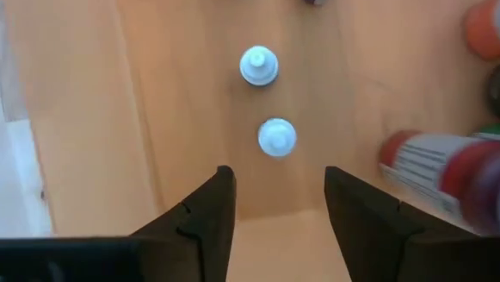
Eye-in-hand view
How far are the pincers' tips from the white cap at [259, 60]? Roughly 4.9 cm.
How far are the pincers' tips from the bottle at [496, 19]? Roughly 12.9 cm.
